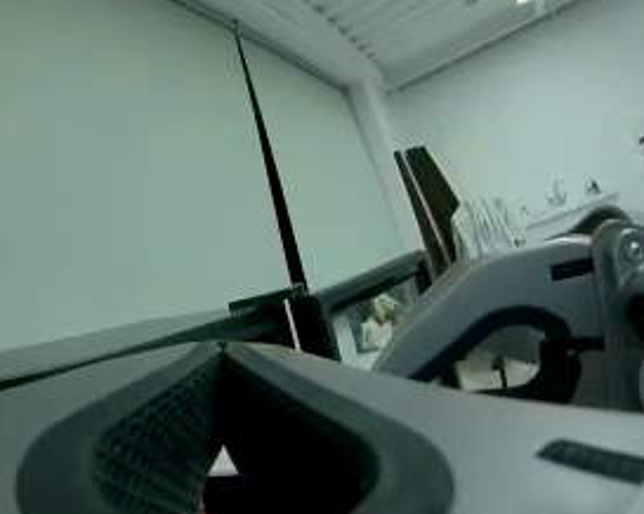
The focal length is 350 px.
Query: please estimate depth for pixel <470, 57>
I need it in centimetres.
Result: 363.8 cm
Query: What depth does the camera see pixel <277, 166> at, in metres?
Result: 1.913 m
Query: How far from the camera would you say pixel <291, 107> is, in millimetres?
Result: 2253 mm
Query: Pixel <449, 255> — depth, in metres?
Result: 3.413 m
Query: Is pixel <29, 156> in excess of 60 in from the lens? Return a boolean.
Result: false
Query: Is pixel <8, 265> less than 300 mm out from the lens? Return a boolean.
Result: false
